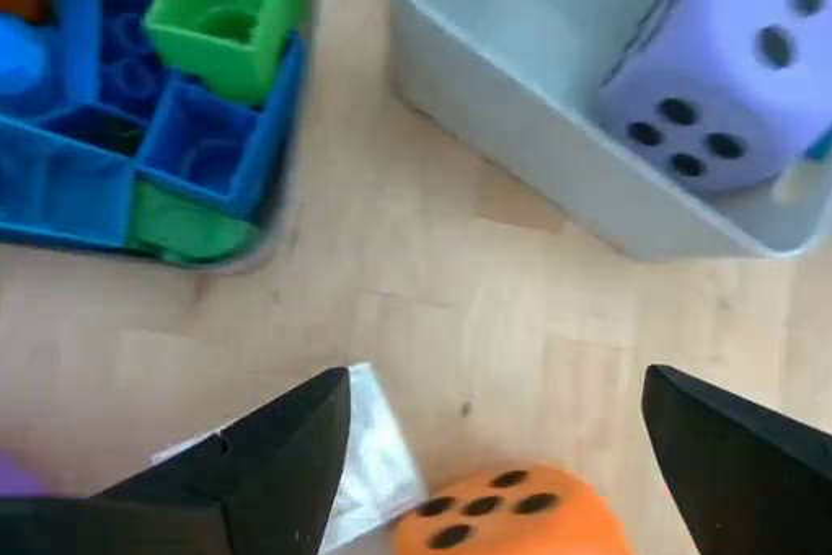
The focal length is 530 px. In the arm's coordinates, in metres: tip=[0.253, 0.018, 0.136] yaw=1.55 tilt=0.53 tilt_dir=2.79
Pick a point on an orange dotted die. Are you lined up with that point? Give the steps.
Orange dotted die: pixel (516, 526)
Where the gripper would land: (411, 377)
Error right in the image: about 0.029 m
Error up in the image: about -0.049 m
Image right, in the arm's axes = (cos(yaw), sin(yaw)) = (cos(1.55), sin(1.55)) = (0.021, 1.000)
Image up, in the arm's axes = (-sin(yaw), cos(yaw)) = (-1.000, 0.021)
Move = error right * image right + error up * image up = 0.029 * (0.021, 1.000) + (-0.049) * (-1.000, 0.021) = (0.050, 0.028) m
Goal = tip + move = (0.253, 0.018) + (0.050, 0.028) = (0.303, 0.046) m
Length of the move = sqrt(0.050^2 + 0.028^2) = 0.057 m
Lined up (within 0.02 m)? 0.057 >= 0.02, so no
